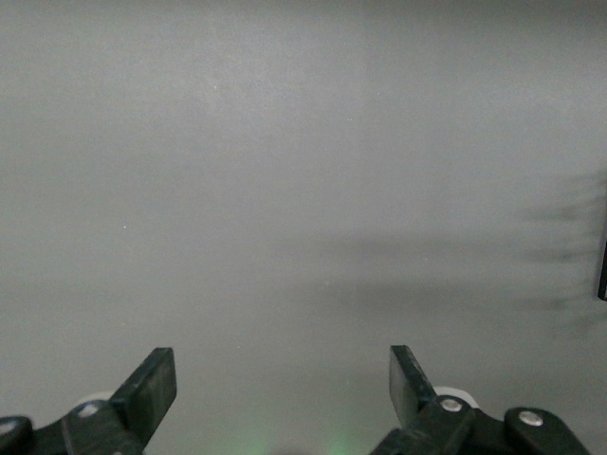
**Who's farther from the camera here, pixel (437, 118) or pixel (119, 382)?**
Pixel (119, 382)

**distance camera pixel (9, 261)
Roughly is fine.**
About 58cm

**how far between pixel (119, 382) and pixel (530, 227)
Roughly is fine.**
About 72cm

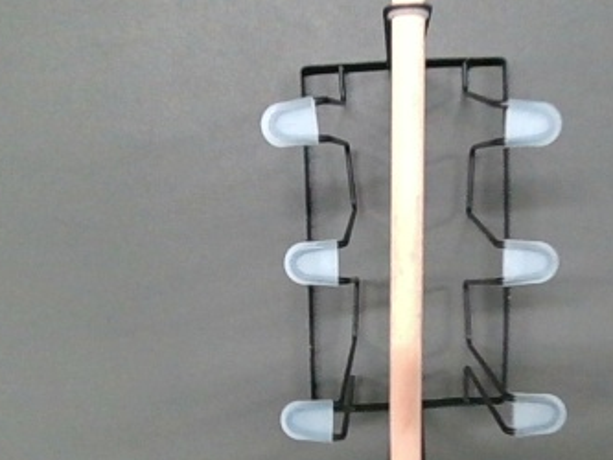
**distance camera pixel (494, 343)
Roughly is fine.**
About 47cm

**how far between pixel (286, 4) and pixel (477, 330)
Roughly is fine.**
About 24cm

